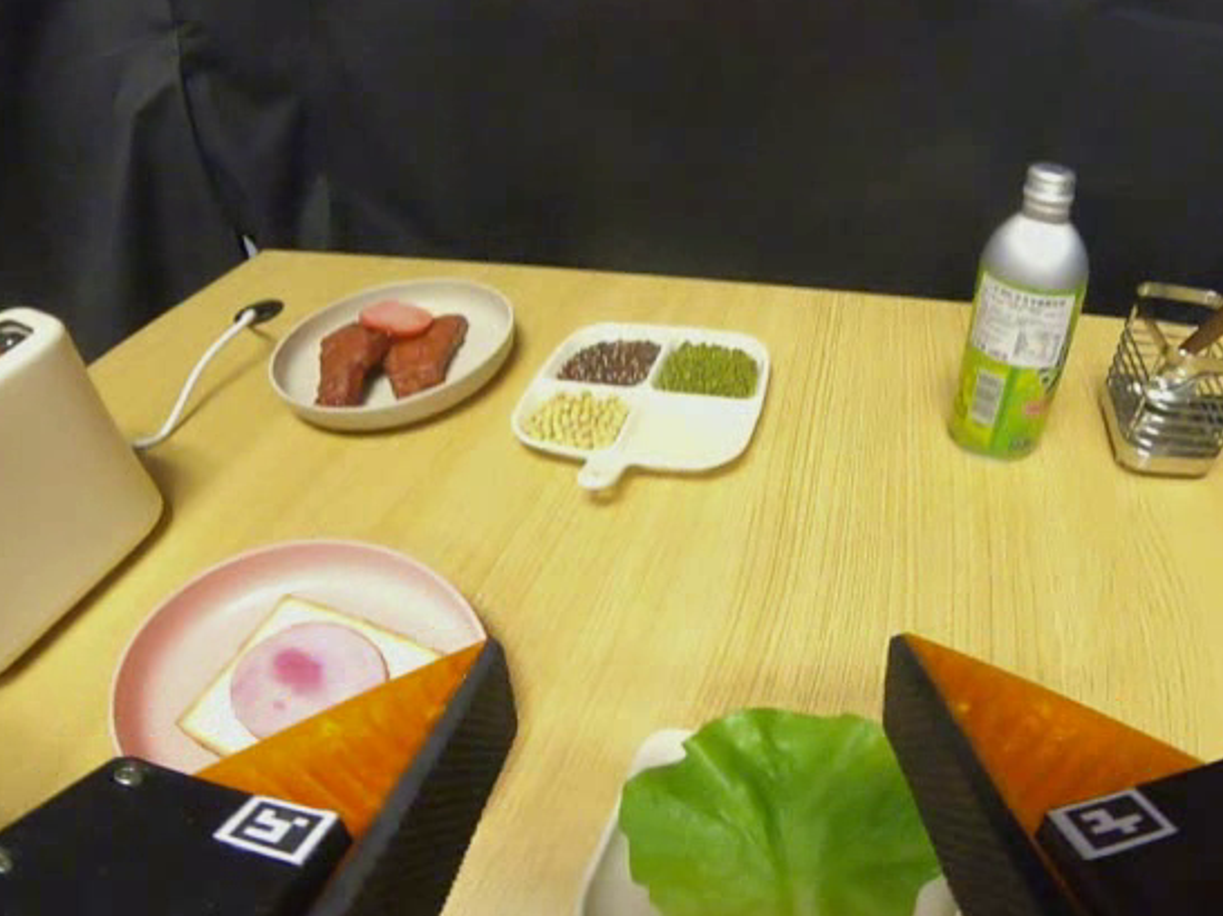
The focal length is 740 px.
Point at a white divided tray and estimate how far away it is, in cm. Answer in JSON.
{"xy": [686, 426], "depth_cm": 47.0}
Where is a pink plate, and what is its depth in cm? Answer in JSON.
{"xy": [238, 617], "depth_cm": 31.0}
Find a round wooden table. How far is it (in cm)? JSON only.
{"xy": [1000, 572], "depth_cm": 35.5}
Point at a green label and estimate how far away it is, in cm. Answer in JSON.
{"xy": [1022, 343], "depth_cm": 38.9}
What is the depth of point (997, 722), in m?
0.10
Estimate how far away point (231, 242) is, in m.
1.04
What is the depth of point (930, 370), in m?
0.53
